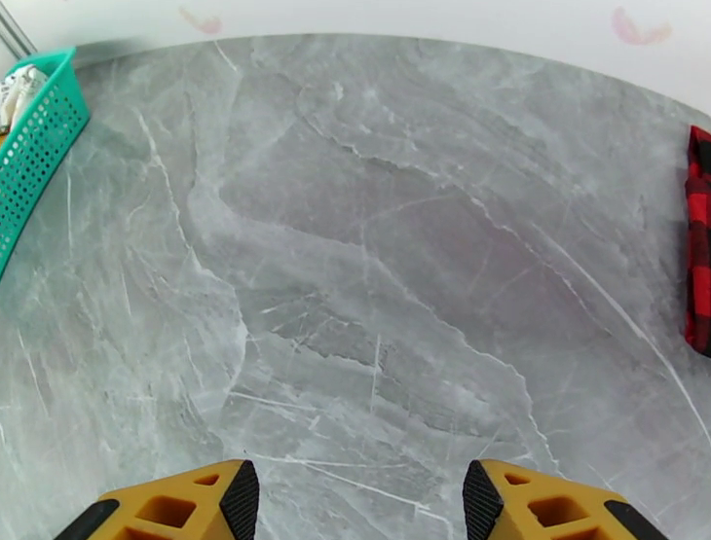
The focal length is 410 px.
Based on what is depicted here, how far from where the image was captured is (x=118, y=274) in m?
0.322

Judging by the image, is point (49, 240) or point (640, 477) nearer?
point (640, 477)

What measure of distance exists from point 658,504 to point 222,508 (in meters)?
0.294

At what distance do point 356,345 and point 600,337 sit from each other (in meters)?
0.169

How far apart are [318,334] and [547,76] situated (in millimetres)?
320

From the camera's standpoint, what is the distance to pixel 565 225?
275mm

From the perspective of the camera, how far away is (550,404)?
0.761 ft

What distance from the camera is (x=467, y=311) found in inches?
10.40

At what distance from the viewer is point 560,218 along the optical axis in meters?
0.278

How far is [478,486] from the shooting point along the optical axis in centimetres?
8.0

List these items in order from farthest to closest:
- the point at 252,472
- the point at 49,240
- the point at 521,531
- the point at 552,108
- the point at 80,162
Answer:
the point at 80,162 > the point at 49,240 > the point at 552,108 > the point at 252,472 > the point at 521,531

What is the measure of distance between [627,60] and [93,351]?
1.900ft

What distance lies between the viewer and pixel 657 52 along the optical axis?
267 mm

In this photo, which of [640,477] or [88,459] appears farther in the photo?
[88,459]

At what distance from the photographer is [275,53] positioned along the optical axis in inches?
15.70

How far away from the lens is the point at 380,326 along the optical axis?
27.0 cm

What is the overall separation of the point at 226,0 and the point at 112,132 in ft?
0.670

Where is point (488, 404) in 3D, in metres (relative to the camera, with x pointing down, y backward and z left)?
(0.084, -0.240, -0.084)

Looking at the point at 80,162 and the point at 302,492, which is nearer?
the point at 302,492

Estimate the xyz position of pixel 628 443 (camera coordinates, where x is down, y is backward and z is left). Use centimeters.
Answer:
(11.7, -21.0, -18.5)

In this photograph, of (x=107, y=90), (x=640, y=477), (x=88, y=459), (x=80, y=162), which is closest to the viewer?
(x=640, y=477)

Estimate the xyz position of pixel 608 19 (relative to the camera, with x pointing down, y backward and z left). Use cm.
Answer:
(-23.7, -26.7, -23.6)

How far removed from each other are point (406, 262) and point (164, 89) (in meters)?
0.362
